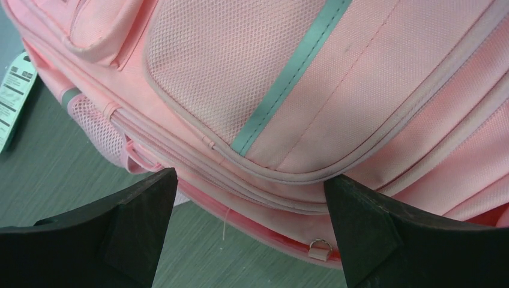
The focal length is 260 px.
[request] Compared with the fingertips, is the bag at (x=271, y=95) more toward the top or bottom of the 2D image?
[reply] top
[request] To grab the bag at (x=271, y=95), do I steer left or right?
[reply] right
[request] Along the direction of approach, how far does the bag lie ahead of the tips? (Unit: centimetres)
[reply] 1.6
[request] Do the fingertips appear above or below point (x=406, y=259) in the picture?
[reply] above
